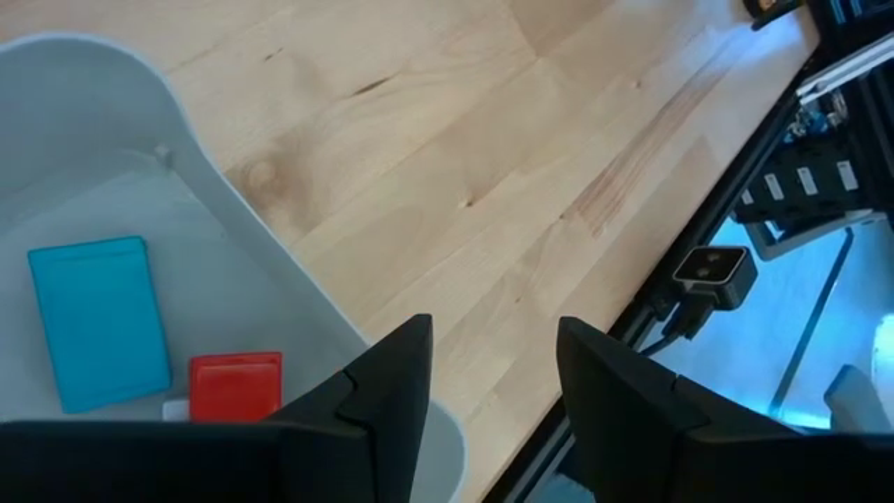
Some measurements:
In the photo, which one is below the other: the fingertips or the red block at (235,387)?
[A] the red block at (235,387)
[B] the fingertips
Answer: [A] the red block at (235,387)
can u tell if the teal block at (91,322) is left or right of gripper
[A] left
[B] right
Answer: [A] left
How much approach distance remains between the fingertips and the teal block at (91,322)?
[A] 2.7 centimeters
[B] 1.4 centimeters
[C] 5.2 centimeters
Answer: [C] 5.2 centimeters
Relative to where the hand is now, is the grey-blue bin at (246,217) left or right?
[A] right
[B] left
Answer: [B] left
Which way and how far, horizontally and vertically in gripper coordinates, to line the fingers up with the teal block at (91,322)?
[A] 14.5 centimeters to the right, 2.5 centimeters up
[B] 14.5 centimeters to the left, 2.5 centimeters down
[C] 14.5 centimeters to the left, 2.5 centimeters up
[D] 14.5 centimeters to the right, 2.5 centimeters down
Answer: [B] 14.5 centimeters to the left, 2.5 centimeters down
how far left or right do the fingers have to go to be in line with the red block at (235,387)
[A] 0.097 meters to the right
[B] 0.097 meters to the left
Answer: [B] 0.097 meters to the left
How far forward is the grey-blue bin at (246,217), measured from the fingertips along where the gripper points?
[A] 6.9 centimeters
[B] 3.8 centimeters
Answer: [A] 6.9 centimeters
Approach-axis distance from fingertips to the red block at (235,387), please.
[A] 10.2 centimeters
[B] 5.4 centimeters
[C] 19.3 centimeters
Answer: [B] 5.4 centimeters
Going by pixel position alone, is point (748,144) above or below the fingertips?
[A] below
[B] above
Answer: [B] above
